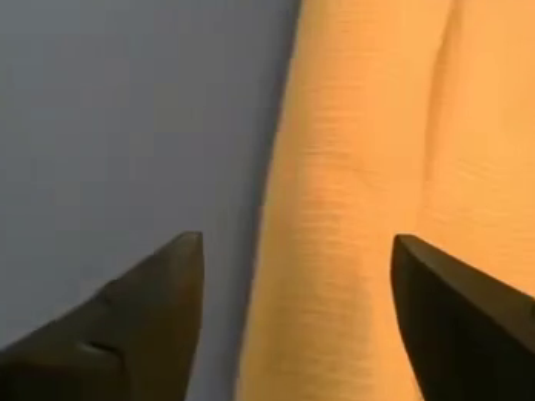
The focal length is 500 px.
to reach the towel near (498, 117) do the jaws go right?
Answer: yes
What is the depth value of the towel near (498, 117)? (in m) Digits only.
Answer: 0.195
